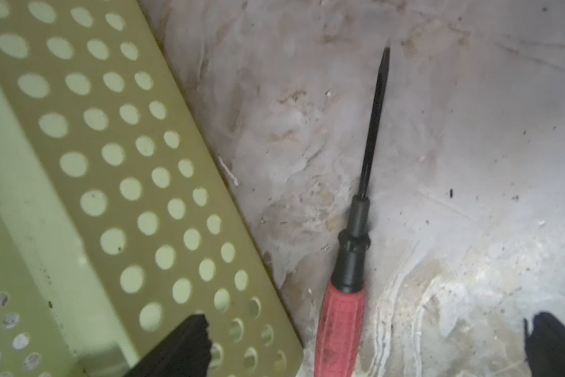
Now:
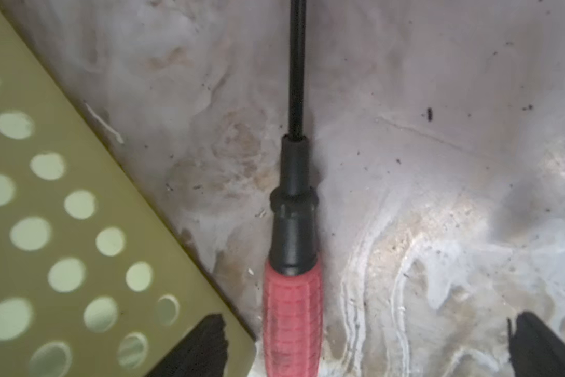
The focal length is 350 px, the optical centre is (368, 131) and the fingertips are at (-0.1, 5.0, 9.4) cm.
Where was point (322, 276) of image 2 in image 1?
[364, 299]
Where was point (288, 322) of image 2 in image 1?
[340, 328]
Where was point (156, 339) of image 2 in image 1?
[248, 328]
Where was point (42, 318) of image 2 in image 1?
[195, 295]
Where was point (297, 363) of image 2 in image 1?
[341, 361]
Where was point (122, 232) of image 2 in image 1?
[234, 246]
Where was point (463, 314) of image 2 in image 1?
[465, 343]
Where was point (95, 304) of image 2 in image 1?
[219, 293]
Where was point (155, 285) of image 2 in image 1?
[249, 289]
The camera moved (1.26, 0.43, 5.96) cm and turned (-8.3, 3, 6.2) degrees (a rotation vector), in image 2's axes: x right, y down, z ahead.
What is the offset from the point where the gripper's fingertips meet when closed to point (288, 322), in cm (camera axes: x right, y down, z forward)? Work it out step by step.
Match in image 1: (340, 328)
Lens distortion: small
Corrected for the turn = (340, 328) rotated by (8.3, -3, -6.2) degrees = (341, 269)
Shift in x = 341 - 288 = 53 px
Pixels from centre = 341 - 368 = -27 px
Depth = (focal length * move right - pixels from centre * move ahead) / shift = (350 * 1.26 - (-27) * 5.96) / 53 = (441 - (-160.92)) / 53 = 601.92 / 53 = 11.4 cm
Right of the camera ≈ -2.6 cm
Down from the camera ≈ 5.8 cm
Offset = (right, down, depth) - fingertips = (-2.6, 5.8, 11.4) - (-0.1, 5.0, 9.4) = (-2.5, 0.8, 2.0) cm
Would closing now pinch that exact spot? maybe
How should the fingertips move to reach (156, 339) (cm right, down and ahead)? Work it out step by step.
Match in image 1: (248, 328)
Lens distortion: small
Corrected for the turn = (248, 328) rotated by (8.3, -3, -6.2) degrees = (255, 280)
Shift in x = 255 - 156 = 99 px
Pixels from centre = 255 - 368 = -113 px
Depth = (focal length * move right - pixels from centre * move ahead) / shift = (350 * 1.26 - (-113) * 5.96) / 99 = (441 - (-673.48)) / 99 = 1114.48 / 99 = 11.3 cm
Right of the camera ≈ -6.9 cm
Down from the camera ≈ 6.3 cm
Offset = (right, down, depth) - fingertips = (-6.9, 6.3, 11.3) - (-0.1, 5.0, 9.4) = (-6.8, 1.3, 1.9) cm
Would closing now pinch that exact spot? no
